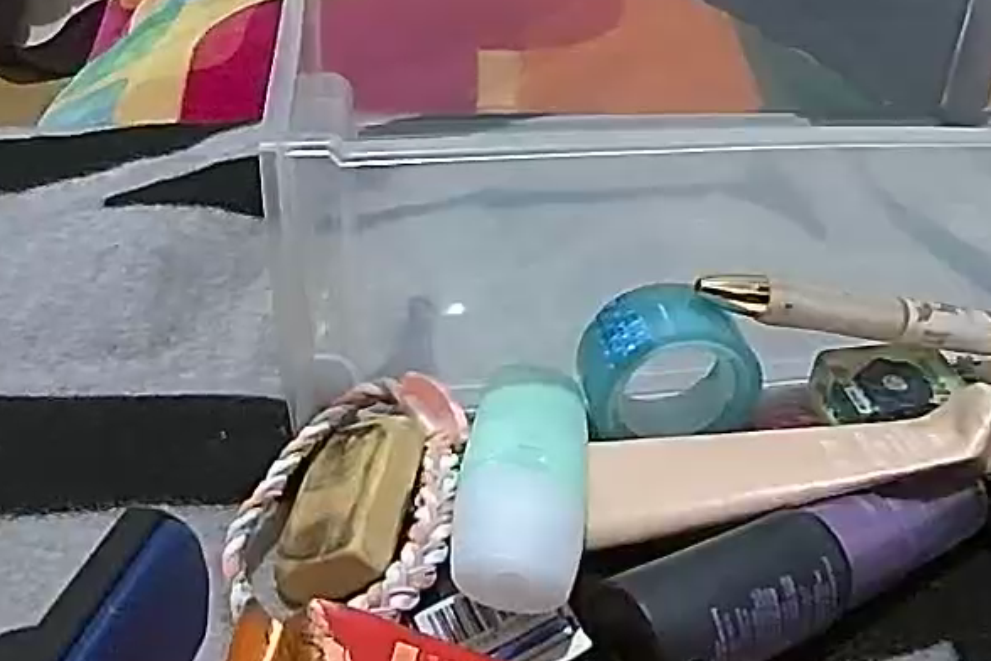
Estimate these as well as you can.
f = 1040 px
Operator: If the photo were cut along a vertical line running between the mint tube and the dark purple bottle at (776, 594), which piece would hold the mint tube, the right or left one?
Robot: Left
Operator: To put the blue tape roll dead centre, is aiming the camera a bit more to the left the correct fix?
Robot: No
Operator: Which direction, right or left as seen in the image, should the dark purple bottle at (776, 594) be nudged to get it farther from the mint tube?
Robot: Right
